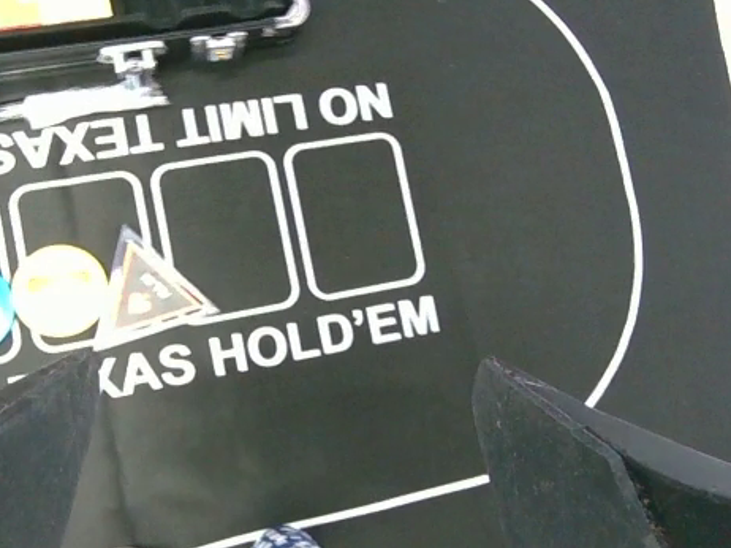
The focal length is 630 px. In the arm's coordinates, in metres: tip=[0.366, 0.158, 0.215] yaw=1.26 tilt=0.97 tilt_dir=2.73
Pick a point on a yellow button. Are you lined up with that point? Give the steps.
Yellow button: pixel (59, 292)
Spot straight below the gripper: (236, 360)
Error right in the picture ≈ -0.099 m
Error up in the picture ≈ 0.037 m
Picture right, in the arm's axes = (cos(yaw), sin(yaw)) = (cos(1.26), sin(1.26)) = (0.306, 0.952)
Picture up, in the arm's axes = (-sin(yaw), cos(yaw)) = (-0.952, 0.306)
Move = error right × picture right + error up × picture up = -0.099 × (0.306, 0.952) + 0.037 × (-0.952, 0.306) = (-0.066, -0.083) m
New position = tip + move = (0.366, 0.158) + (-0.066, -0.083) = (0.300, 0.075) m
Length of the move = √((-0.066)² + (-0.083)²) = 0.106 m
Lined up (within 0.02 m)? 0.106 ≥ 0.02, so no
